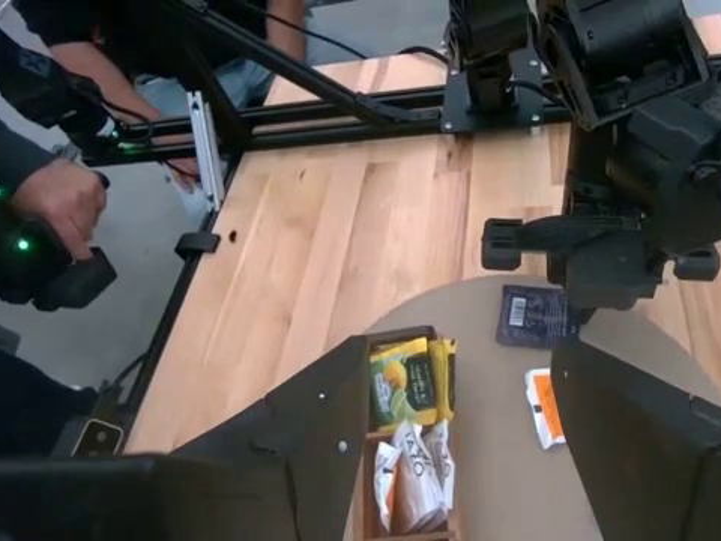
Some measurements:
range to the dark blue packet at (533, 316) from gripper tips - 368 mm
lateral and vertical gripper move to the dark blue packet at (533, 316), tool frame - right: 97 mm / down: 145 mm
